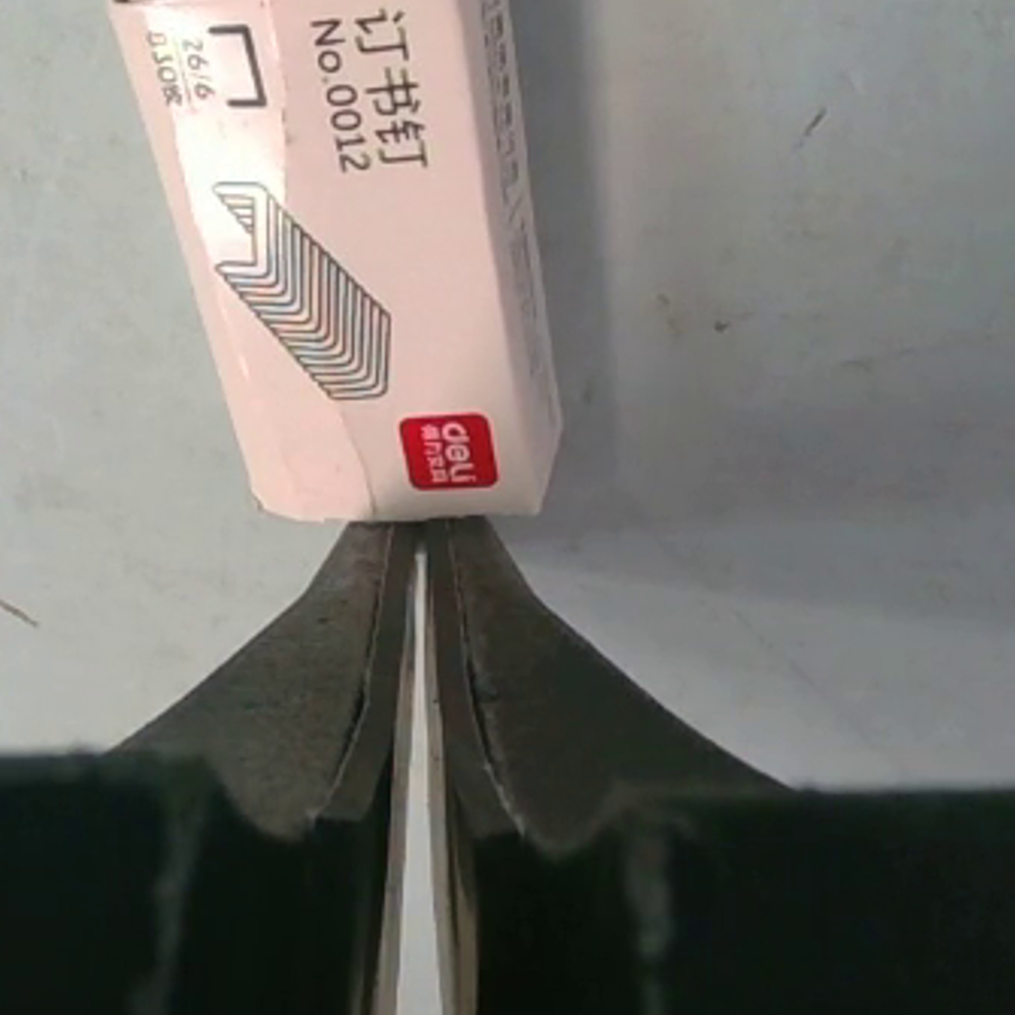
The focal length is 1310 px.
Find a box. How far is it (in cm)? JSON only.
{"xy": [310, 16], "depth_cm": 10.2}
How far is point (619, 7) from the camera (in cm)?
11.6
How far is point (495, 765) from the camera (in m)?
0.07
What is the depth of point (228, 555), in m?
0.16
